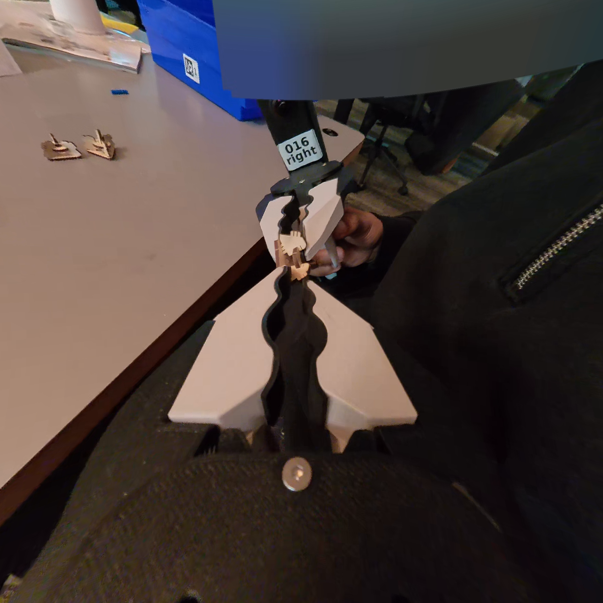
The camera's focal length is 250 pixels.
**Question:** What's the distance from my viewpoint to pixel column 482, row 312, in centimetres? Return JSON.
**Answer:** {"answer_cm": 15.7}

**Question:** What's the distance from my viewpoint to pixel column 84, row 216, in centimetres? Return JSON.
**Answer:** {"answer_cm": 24.3}

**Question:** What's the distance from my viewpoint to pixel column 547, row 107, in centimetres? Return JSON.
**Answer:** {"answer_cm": 19.1}

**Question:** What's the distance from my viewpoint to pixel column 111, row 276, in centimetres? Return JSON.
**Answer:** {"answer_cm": 21.2}

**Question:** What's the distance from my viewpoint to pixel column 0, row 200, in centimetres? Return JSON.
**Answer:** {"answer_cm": 22.9}

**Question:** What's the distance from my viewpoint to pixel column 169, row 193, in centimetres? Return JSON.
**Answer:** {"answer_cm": 29.0}

